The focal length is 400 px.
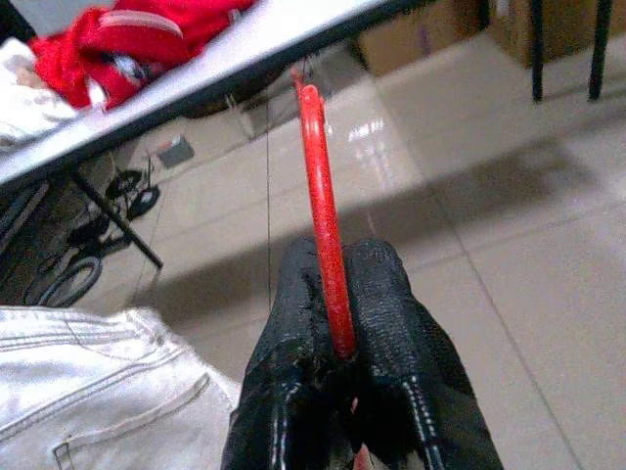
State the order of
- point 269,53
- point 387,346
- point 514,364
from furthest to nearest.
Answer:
point 514,364 > point 269,53 > point 387,346

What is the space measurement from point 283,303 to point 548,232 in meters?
1.063

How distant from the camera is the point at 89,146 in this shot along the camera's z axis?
531 millimetres

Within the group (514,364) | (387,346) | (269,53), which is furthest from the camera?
(514,364)

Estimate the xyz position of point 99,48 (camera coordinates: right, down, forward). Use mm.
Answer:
(-279, -233, 509)

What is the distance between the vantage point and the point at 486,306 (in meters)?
0.896

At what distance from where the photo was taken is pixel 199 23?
0.533 meters

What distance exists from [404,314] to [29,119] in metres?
0.677

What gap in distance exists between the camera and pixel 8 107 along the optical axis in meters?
0.558

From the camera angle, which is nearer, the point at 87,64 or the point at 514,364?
the point at 87,64

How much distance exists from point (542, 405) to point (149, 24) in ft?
2.946

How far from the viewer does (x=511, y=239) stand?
0.993 meters

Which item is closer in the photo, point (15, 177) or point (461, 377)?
point (461, 377)

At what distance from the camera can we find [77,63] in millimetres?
552

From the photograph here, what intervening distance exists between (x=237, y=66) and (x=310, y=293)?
44.9cm

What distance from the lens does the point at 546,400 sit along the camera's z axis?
2.421 feet

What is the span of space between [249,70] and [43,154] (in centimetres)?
33.3

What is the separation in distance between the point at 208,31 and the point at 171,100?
0.129 metres

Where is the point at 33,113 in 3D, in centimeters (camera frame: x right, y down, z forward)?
(-40.1, -16.5, 56.2)

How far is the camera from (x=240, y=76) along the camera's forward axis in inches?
18.41

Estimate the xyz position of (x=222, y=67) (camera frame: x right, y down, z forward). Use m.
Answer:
(-0.111, -0.194, 0.474)

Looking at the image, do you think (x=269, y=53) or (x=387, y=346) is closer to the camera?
(x=387, y=346)

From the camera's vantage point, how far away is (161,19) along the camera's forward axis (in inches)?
20.03
